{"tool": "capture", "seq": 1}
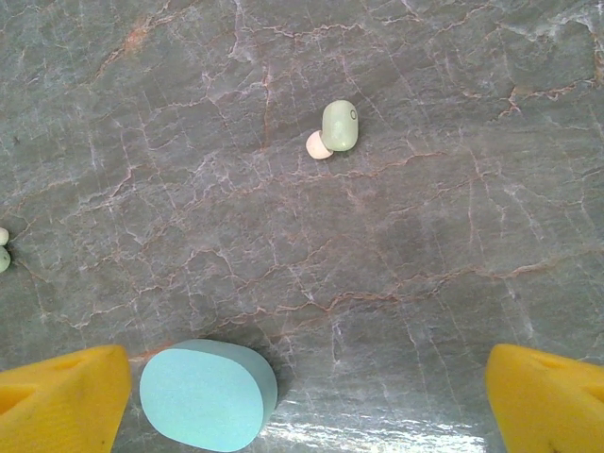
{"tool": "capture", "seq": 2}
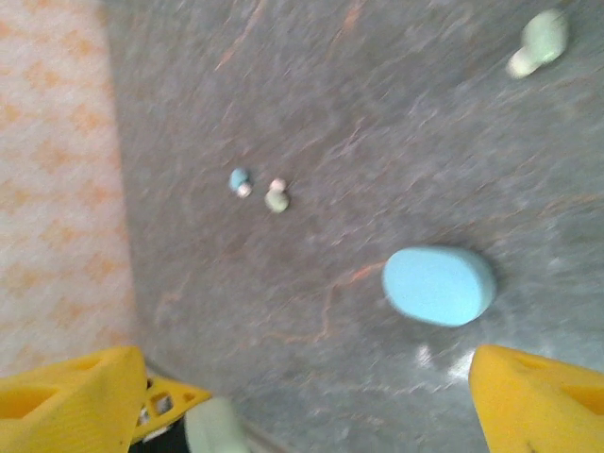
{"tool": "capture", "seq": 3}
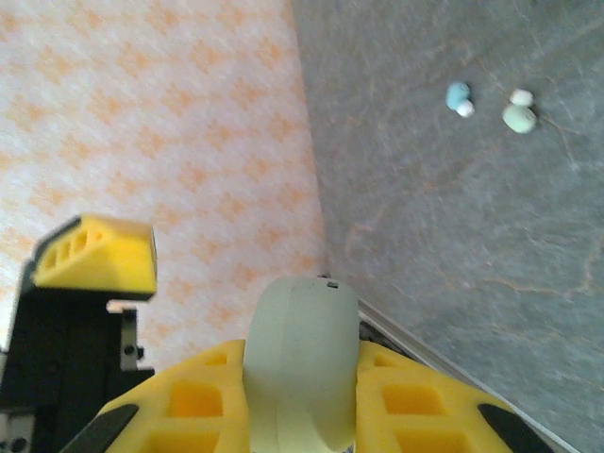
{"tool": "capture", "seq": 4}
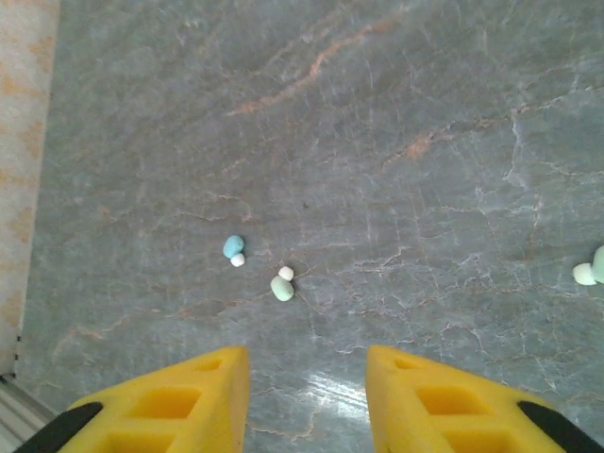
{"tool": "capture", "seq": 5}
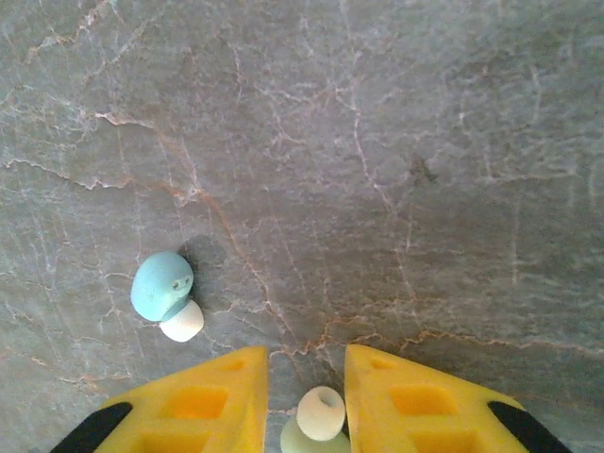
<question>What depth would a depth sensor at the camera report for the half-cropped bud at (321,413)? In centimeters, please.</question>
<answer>9.3 cm</answer>
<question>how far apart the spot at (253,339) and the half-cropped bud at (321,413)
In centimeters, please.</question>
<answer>2.7 cm</answer>
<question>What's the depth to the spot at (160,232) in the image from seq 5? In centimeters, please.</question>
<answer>11.1 cm</answer>
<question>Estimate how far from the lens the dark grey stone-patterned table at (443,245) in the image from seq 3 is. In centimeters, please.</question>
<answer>36.2 cm</answer>
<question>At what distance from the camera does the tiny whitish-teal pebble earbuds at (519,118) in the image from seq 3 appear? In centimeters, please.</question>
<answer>24.1 cm</answer>
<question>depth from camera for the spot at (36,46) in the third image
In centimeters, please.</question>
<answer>60.3 cm</answer>
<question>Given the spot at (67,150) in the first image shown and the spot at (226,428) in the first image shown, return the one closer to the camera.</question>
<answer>the spot at (226,428) in the first image shown</answer>
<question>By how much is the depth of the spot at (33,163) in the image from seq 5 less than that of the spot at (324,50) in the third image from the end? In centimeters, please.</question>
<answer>40.6 cm</answer>
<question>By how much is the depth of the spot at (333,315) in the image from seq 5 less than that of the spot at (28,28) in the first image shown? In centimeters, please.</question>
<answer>13.2 cm</answer>
